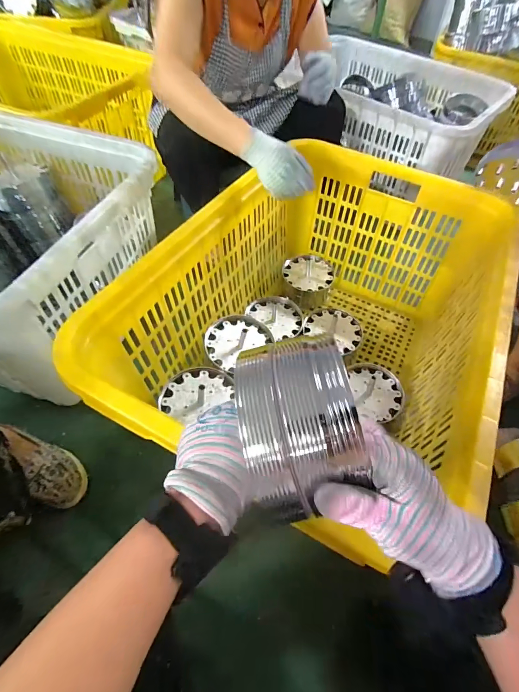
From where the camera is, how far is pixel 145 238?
90.7 cm

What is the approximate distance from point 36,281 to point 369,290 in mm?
888

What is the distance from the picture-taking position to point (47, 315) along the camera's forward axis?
0.661 metres

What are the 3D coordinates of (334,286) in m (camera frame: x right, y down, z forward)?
(0.252, -0.201, 1.119)

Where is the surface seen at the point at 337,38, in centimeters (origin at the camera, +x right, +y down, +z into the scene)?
(36.2, -141.1, 150.1)

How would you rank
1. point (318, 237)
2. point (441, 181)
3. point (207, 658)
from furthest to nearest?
point (318, 237), point (441, 181), point (207, 658)

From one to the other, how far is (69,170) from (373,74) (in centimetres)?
143.7

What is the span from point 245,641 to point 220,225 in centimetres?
76.2

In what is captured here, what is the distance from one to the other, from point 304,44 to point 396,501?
3.972ft

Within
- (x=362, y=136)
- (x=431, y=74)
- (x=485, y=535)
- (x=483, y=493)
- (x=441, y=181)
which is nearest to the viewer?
(x=485, y=535)

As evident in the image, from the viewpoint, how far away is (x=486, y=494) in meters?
0.375

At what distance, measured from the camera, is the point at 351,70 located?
1552 millimetres

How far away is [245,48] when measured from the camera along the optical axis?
821 millimetres

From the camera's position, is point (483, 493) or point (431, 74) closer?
point (483, 493)

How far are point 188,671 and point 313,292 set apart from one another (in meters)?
0.884

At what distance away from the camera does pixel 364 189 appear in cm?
88.3

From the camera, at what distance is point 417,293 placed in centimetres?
100.6

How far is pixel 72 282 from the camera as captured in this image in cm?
69.8

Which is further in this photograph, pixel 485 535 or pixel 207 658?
pixel 207 658

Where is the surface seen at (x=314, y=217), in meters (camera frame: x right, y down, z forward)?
(0.169, -0.394, 1.016)

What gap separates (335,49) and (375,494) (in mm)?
1978

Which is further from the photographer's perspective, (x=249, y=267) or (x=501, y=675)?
(x=249, y=267)

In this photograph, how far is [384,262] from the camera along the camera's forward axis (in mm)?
1001
